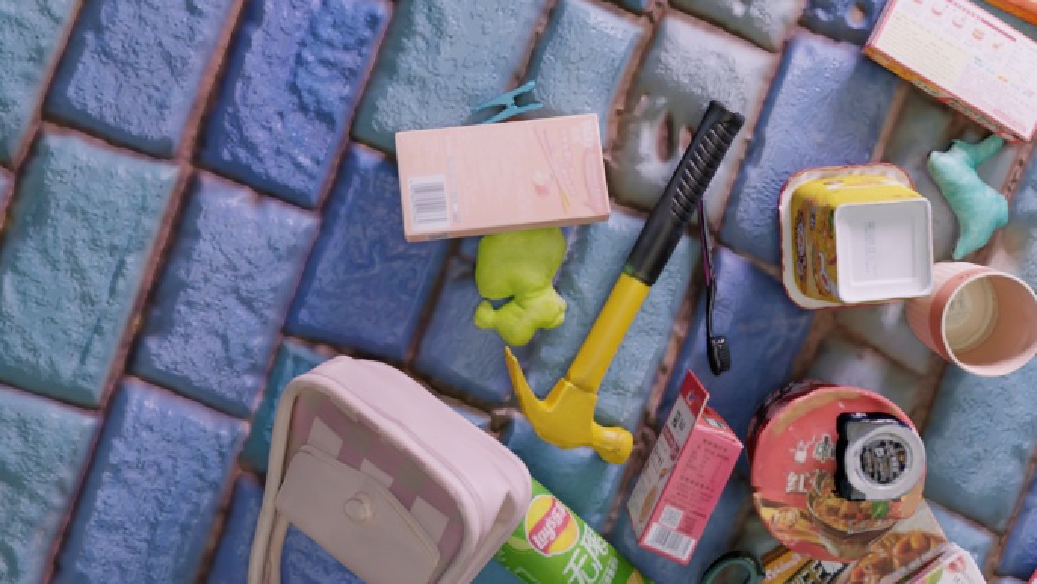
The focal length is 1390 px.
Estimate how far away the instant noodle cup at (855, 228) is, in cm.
108.7
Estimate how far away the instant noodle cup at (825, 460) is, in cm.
110.9
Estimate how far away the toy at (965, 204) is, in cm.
114.6
